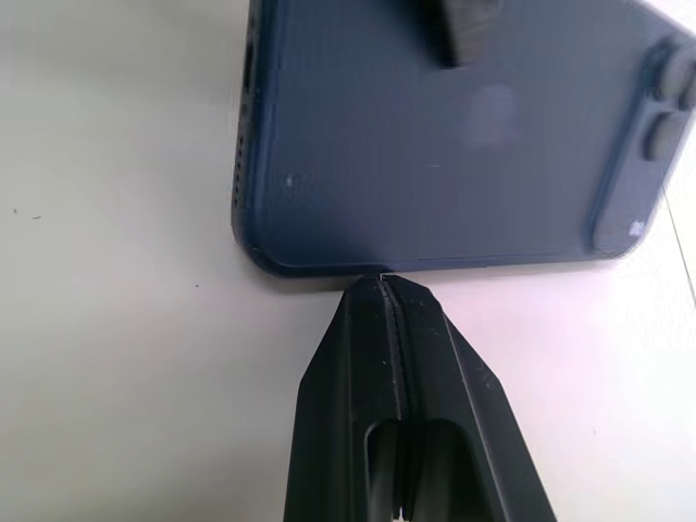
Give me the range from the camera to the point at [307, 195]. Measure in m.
0.082 metres

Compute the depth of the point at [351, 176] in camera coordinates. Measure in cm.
8.5 centimetres

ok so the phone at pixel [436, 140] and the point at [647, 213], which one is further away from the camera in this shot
The point at [647, 213]

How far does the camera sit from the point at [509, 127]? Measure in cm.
10.2 centimetres

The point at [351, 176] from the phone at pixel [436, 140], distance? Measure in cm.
2.2 centimetres

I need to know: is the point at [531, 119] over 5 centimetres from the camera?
Yes

